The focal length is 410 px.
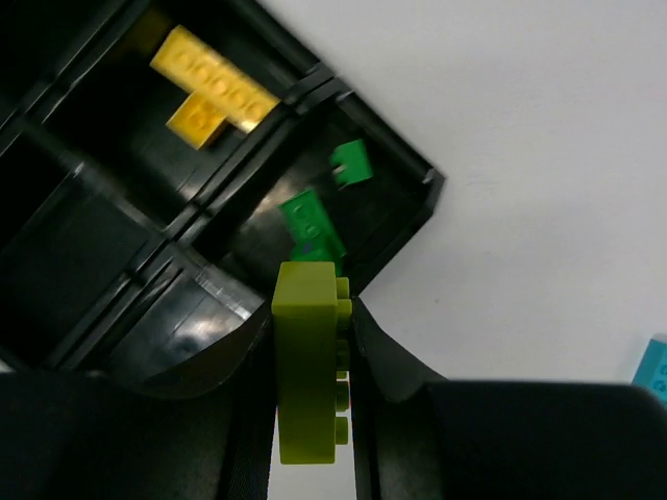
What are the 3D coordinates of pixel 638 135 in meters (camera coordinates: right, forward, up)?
(0.279, 0.367, 0.106)

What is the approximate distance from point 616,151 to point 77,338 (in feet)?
1.524

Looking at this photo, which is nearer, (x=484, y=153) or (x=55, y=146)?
(x=55, y=146)

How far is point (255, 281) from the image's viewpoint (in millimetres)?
355

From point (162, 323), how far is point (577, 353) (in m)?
0.383

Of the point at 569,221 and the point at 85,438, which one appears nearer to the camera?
the point at 85,438

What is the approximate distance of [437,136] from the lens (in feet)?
1.163

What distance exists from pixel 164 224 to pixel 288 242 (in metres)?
0.111

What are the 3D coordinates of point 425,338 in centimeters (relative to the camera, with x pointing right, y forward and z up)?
(8.6, 37.2, -7.8)

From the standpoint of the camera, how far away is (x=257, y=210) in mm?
349

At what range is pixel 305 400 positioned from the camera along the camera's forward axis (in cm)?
12.2

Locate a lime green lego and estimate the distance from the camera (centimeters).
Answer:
(305,375), 12.0 centimeters

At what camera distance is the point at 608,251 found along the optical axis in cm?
37.6

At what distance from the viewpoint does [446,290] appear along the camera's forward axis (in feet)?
1.209

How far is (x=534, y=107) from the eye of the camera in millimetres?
358

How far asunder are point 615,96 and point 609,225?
0.116 metres

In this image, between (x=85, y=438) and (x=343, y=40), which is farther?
(x=343, y=40)

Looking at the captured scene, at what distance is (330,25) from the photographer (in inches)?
13.34
